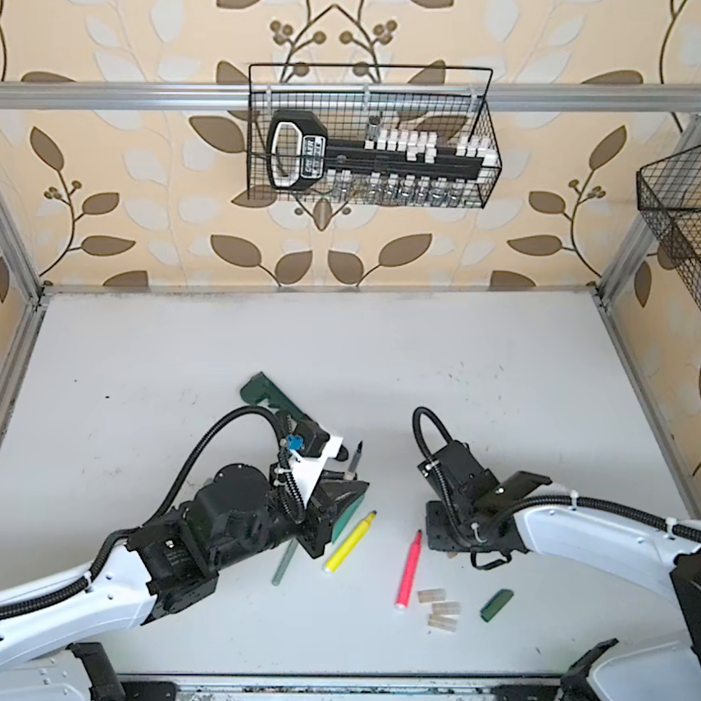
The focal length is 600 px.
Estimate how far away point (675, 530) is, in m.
0.488
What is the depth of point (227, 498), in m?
0.568
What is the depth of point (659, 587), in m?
0.496
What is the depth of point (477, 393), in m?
1.067
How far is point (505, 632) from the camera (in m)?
0.833
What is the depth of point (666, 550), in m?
0.486
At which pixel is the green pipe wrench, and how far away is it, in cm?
(258, 389), 105.3 cm
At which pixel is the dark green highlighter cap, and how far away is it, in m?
(495, 604), 0.834 m
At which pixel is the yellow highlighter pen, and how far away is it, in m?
(353, 541), 0.892 m
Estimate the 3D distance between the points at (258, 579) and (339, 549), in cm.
12.4
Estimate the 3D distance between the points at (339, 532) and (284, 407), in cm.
23.3
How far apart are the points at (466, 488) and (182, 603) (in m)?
0.348
